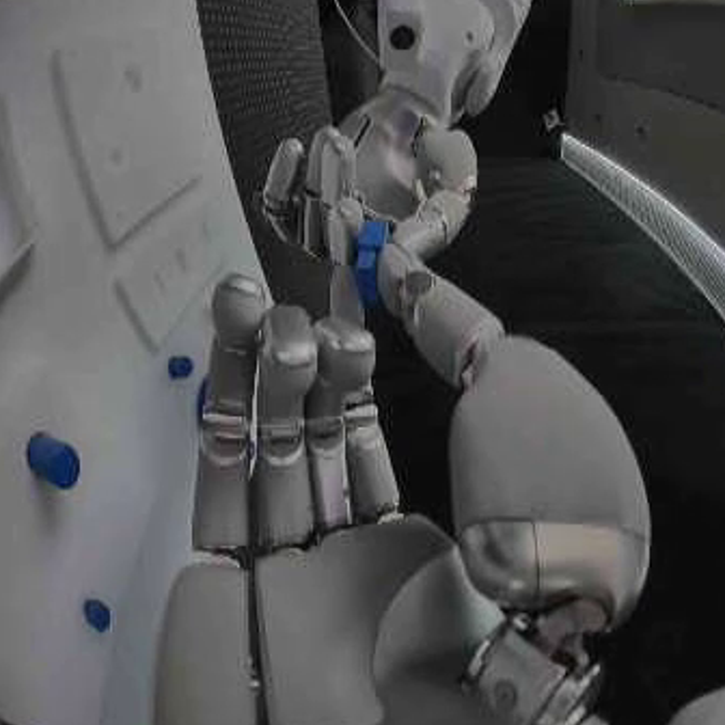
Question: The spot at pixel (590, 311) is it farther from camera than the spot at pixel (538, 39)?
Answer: no

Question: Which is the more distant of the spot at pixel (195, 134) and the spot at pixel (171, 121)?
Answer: the spot at pixel (195, 134)

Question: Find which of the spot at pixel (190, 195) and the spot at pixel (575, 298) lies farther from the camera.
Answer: the spot at pixel (575, 298)

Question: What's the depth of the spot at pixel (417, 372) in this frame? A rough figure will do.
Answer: 38 inches

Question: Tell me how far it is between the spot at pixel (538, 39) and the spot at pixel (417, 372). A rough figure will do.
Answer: 107 inches

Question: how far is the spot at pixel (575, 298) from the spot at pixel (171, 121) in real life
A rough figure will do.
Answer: 55 inches

